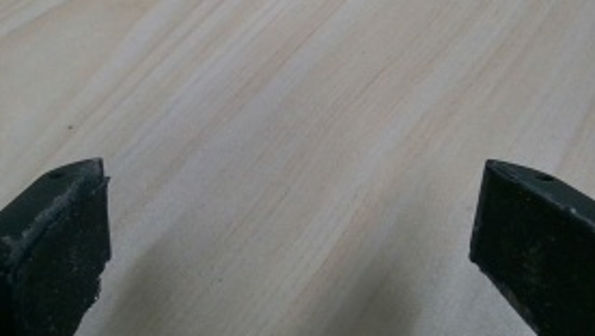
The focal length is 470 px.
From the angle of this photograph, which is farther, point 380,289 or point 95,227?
point 380,289

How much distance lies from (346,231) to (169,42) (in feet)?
0.27

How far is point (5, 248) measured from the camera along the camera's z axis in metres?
0.06

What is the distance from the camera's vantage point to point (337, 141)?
13.8cm

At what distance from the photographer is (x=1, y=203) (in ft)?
0.38

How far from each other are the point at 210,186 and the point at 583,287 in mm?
86

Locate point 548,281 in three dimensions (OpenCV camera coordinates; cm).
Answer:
(3.9, 1.8, 7.9)

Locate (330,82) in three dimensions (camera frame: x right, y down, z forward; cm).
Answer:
(1.0, -2.7, 14.7)

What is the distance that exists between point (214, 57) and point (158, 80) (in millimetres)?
19

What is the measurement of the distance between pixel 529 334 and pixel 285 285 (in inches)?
2.41

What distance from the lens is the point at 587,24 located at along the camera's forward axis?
17.2cm

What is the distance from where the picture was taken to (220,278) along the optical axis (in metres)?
0.12

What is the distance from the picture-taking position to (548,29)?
0.555 ft

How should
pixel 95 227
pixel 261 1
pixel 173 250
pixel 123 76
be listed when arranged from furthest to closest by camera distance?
pixel 261 1
pixel 123 76
pixel 173 250
pixel 95 227

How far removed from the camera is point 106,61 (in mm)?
140

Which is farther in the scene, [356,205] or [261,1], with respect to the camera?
[261,1]

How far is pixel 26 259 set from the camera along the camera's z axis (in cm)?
6.3

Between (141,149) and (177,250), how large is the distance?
0.103 ft

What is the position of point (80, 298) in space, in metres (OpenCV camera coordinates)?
(-0.039, 0.023, 0.080)

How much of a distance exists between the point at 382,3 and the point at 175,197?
0.10m

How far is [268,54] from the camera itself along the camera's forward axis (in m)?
0.15

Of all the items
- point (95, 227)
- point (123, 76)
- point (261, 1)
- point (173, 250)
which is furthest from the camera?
point (261, 1)

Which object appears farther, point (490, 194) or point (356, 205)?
point (356, 205)
